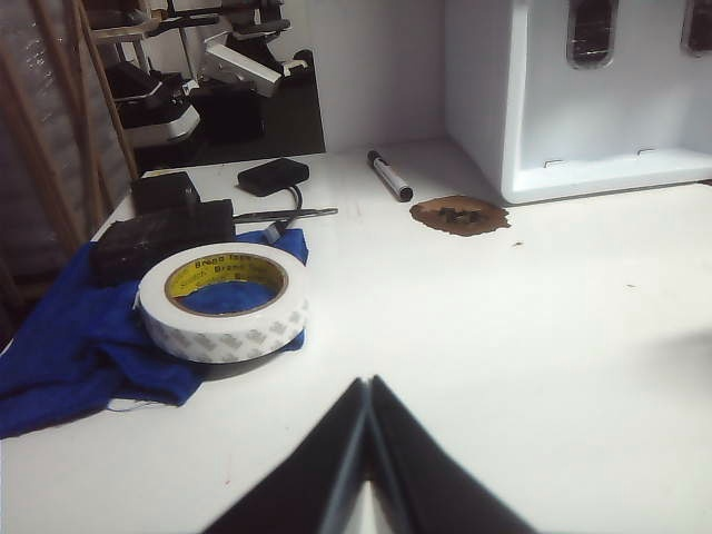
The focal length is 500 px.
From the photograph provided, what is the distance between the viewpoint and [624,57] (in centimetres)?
47.2

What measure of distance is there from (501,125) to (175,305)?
33.5 cm

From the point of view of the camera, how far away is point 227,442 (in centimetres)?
28.8

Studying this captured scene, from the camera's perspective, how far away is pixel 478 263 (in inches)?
16.79

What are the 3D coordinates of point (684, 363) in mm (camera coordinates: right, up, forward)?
(195, -58, 310)

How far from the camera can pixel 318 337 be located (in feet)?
1.180

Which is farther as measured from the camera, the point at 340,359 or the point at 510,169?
the point at 510,169

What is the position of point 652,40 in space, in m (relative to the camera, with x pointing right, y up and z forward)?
(0.262, 0.208, 0.462)

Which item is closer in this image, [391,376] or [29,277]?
[391,376]

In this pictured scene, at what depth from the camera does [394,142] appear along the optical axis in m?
0.716

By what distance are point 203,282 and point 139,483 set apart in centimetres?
15.1

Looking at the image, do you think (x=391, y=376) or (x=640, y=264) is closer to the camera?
(x=391, y=376)

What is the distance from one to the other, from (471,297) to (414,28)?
16.47 inches

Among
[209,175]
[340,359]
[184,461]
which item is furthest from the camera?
[209,175]

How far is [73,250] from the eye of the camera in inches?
73.65

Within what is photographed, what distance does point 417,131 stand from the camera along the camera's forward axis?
0.716 metres

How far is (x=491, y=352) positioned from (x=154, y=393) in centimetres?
21.7

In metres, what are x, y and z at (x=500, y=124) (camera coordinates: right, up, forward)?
(0.129, 0.138, 0.484)

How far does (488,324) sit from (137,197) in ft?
1.429

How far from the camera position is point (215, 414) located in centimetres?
30.7

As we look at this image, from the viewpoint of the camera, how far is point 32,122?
5.330ft

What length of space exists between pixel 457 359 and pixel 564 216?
9.01 inches

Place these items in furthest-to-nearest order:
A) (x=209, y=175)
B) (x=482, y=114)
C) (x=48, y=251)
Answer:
(x=48, y=251) > (x=209, y=175) > (x=482, y=114)
